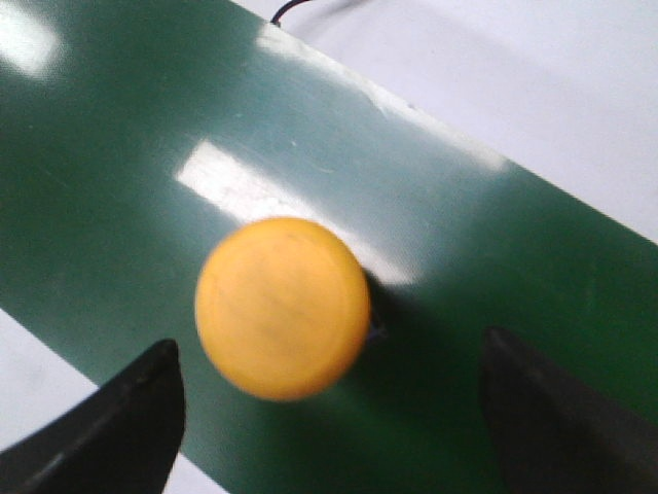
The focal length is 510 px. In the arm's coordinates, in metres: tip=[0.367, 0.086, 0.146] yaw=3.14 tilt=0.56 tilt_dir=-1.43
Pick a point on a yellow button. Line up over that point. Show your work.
Yellow button: at (284, 301)
Spot straight below the gripper: (338, 374)
Error right in the image ≈ -0.010 m
Error up in the image ≈ 0.016 m
Image right, in the arm's axes = (cos(yaw), sin(yaw)) = (cos(3.14), sin(3.14)) = (-1.000, 0.002)
Image up, in the arm's axes = (-sin(yaw), cos(yaw)) = (-0.002, -1.000)
Move = error right × image right + error up × image up = -0.010 × (-1.000, 0.002) + 0.016 × (-0.002, -1.000) = (0.010, -0.016) m
Goal = tip + move = (0.367, 0.086) + (0.010, -0.016) = (0.377, 0.070) m
Length of the move = √(0.010² + (-0.016)²) = 0.019 m
Lined up to begin with (within 0.02 m)? 0.019 < 0.02, so yes
